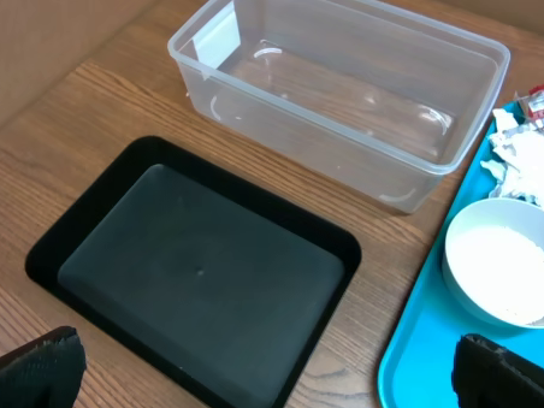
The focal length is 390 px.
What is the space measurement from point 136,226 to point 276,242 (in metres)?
0.150

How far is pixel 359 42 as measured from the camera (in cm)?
47.7

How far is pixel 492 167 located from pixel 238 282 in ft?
0.967

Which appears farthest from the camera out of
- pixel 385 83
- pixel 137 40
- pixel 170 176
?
pixel 137 40

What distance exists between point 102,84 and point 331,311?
418 mm

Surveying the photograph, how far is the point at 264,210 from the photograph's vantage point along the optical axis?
0.409 m

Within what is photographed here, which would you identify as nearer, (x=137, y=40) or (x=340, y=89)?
(x=340, y=89)

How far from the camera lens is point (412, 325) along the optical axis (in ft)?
1.156

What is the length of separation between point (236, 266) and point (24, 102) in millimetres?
367

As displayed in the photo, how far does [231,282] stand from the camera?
381mm

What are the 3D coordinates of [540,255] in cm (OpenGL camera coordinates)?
(24.8, -4.8, -35.8)

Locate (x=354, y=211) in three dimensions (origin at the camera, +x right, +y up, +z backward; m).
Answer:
(0.088, -0.008, -0.418)

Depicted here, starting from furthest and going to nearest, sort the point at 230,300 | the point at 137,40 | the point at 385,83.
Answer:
the point at 137,40, the point at 385,83, the point at 230,300

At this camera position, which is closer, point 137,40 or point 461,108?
point 461,108

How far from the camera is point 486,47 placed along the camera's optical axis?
0.396 metres

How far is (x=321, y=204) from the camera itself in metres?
0.424

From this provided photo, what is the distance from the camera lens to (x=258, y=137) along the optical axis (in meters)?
0.457

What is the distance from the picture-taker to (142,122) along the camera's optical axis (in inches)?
19.29

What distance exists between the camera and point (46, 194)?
0.441 m

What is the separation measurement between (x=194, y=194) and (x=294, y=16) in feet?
0.870

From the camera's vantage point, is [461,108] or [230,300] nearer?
[230,300]

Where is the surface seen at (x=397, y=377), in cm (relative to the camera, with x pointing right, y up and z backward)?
(10.8, -14.9, -33.3)

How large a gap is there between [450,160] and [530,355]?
18.4 cm
